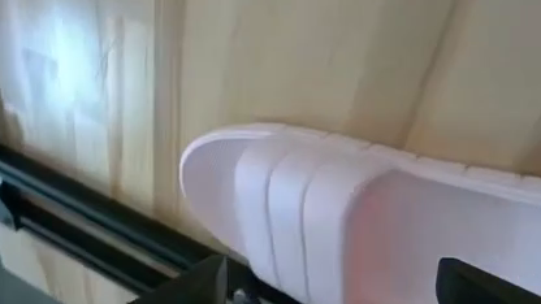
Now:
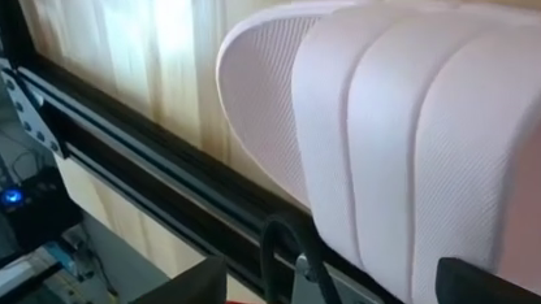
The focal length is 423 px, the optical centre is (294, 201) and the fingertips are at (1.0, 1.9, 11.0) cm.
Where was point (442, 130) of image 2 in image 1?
[314, 211]
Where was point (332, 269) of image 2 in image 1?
[262, 299]
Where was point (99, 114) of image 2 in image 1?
[64, 193]
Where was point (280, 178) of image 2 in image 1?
[224, 239]
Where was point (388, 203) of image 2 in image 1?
[293, 250]
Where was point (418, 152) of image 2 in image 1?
[305, 223]
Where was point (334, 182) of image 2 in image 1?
[264, 240]
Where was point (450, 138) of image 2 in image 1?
[317, 215]
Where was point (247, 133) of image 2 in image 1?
[201, 208]
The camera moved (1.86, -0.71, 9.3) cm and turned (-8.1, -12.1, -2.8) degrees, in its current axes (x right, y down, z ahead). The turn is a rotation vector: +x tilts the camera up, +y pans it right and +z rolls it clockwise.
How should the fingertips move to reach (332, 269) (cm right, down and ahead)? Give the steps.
Match in image 1: (262, 299)
Lens distortion: small
Corrected for the turn = (262, 299) rotated by (8.1, 12.1, 2.8) degrees = (348, 238)
Parallax in y = 238 - 269 = -31 px
Pixels from centre = 238 - 201 = 37 px
Depth = (focal length * move down - pixels from centre * move ahead) / parallax = (423 * (-0.71) - 37 * 9.3) / (-31) = (-300.33 - 344.1) / (-31) = -644.43 / (-31) = 20.8 cm
Right of the camera = (x - centre x) * depth / focal length = (332 - 294) * 20.8 / 423 = 1.9 cm
Down from the camera = (y - centre y) * depth / focal length = (269 - 201) * 20.8 / 423 = 3.3 cm
Offset = (right, down, depth) - fingertips = (1.9, 3.3, 20.8) - (1.0, 1.9, 11.0) = (0.9, 1.4, 9.8) cm
Would closing now pinch that exact spot? no
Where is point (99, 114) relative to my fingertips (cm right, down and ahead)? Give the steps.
Match in image 1: (64, 193)
Lens distortion: small
Corrected for the turn = (64, 193) rotated by (8.1, 12.1, 2.8) degrees = (169, 127)
Parallax in x = 169 - 99 = 70 px
Pixels from centre = 169 - 294 = -125 px
Depth = (focal length * move right - pixels from centre * move ahead) / parallax = (423 * 1.86 - (-125) * 9.3) / 70 = (786.78 - (-1162.5)) / 70 = 1949.28 / 70 = 27.8 cm
Right of the camera = (x - centre x) * depth / focal length = (99 - 294) * 27.8 / 423 = -12.8 cm
Down from the camera = (y - centre y) * depth / focal length = (114 - 201) * 27.8 / 423 = -5.7 cm
Offset = (right, down, depth) - fingertips = (-12.8, -5.7, 27.8) - (1.0, 1.9, 11.0) = (-13.8, -7.6, 16.8) cm
Would closing now pinch that exact spot? no
